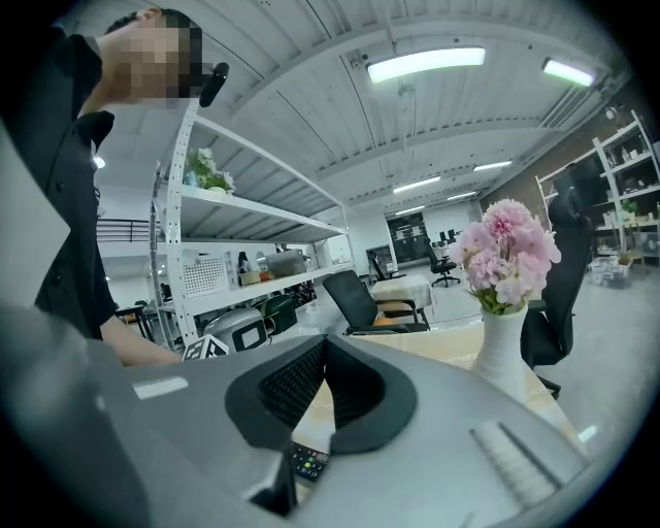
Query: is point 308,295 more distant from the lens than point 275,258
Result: Yes
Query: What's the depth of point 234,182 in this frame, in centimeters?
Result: About 109.2 cm
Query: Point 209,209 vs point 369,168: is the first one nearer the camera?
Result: Yes
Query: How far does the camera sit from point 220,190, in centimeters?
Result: About 64.0 cm
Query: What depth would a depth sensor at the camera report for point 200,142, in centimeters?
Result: About 60.7 cm
